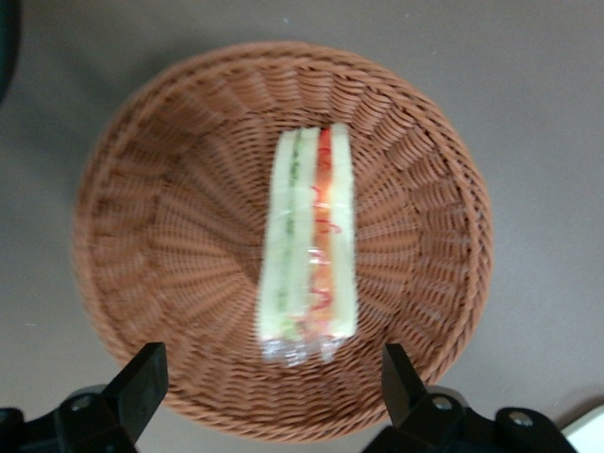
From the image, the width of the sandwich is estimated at 5.2 centimetres.
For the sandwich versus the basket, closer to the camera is the sandwich.
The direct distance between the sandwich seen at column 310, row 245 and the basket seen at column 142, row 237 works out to 16.0 centimetres.
